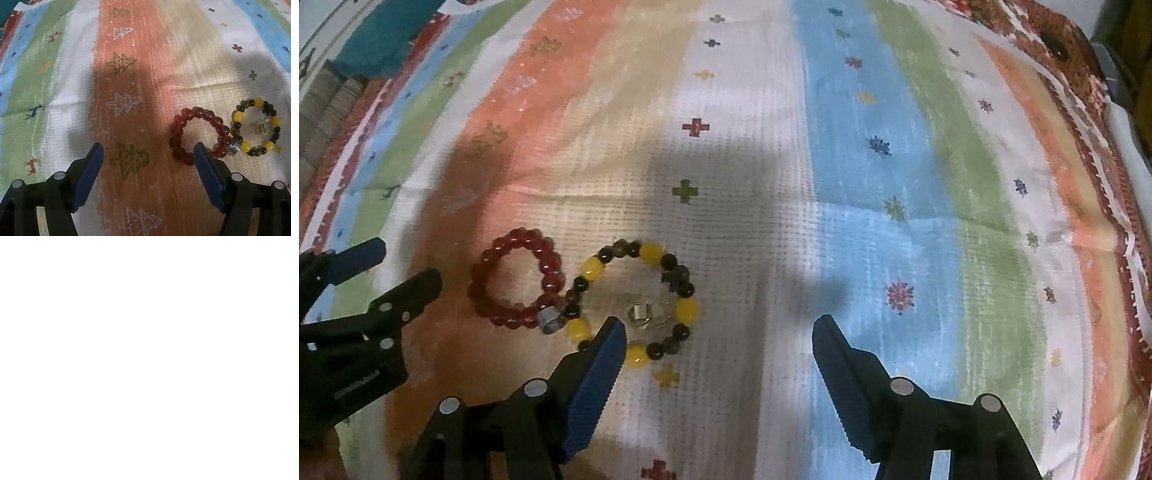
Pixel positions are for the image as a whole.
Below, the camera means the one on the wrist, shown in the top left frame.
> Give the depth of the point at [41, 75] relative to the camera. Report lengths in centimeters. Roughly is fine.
about 22 cm
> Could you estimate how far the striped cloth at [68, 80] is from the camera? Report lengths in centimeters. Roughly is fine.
about 20 cm
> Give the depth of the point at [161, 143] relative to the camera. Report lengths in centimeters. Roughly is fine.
about 17 cm
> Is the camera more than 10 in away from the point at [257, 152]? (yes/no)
no
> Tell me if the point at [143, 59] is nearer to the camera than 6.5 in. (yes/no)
no
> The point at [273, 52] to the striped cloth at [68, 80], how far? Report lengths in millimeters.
about 354 mm
